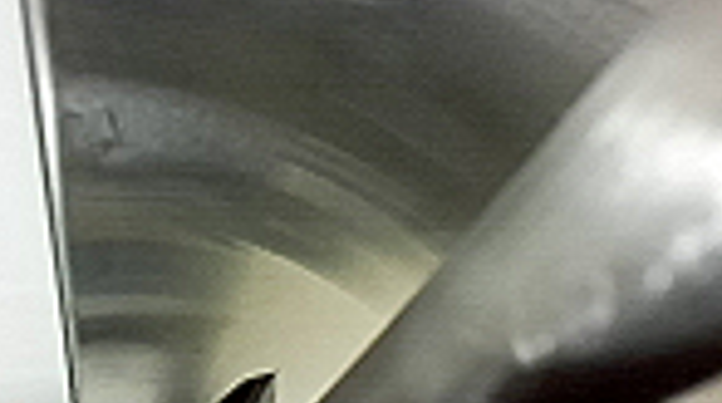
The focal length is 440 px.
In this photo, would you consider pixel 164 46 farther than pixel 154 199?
No

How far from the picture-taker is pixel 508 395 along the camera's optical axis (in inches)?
3.28

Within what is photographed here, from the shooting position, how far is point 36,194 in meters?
0.157

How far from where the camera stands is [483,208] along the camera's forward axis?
172 mm

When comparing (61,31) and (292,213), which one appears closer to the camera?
(61,31)

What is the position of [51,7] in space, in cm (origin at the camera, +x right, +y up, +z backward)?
(-7.7, 4.8, -11.0)

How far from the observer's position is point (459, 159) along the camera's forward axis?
0.165 m

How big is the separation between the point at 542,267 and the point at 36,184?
0.164 metres

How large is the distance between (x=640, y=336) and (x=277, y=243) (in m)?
0.161

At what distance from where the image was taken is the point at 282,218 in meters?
0.199

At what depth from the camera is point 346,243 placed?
0.213 m

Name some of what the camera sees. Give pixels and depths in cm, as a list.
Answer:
- bar handle (591,243): 9.6 cm

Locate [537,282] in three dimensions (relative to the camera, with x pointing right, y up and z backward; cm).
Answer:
(4.2, -1.9, -10.6)

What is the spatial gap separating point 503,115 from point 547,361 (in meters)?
0.089

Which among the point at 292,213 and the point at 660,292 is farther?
the point at 292,213

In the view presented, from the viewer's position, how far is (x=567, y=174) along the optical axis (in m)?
0.127

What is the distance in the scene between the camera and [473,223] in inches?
7.02

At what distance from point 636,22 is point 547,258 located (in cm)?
7.1
